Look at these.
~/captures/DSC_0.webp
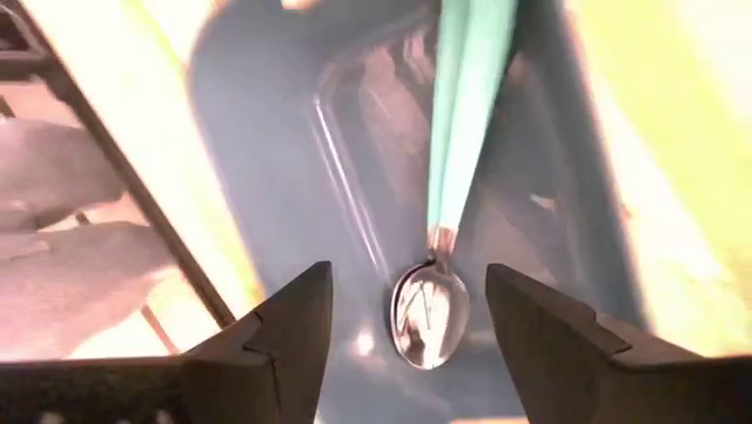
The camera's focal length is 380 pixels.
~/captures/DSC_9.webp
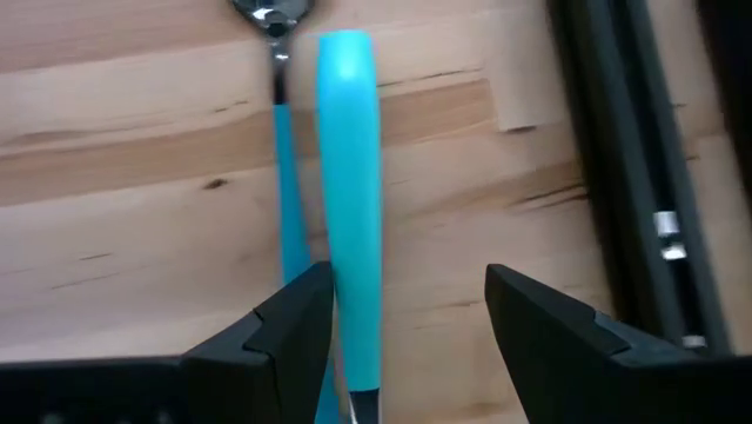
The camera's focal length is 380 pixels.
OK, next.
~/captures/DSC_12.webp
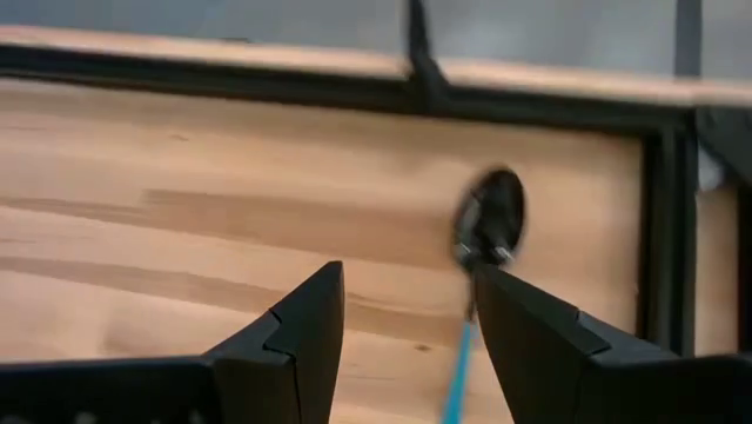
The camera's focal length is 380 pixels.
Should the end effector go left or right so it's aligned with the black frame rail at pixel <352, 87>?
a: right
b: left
b
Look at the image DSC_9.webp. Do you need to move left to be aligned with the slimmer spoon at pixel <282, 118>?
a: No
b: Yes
b
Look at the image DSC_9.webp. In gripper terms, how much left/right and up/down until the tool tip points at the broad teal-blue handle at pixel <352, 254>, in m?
left by 0.019 m, up by 0.006 m
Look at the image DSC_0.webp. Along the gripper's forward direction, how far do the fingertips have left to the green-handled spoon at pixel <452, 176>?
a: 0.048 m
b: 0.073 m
b
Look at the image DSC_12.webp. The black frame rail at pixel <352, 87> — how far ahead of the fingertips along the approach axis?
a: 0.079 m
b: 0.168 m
b
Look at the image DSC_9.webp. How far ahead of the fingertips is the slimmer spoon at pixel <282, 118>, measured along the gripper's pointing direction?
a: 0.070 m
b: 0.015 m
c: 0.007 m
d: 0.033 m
d
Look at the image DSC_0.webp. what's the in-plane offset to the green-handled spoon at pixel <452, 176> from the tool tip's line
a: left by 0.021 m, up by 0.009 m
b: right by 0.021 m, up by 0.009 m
b
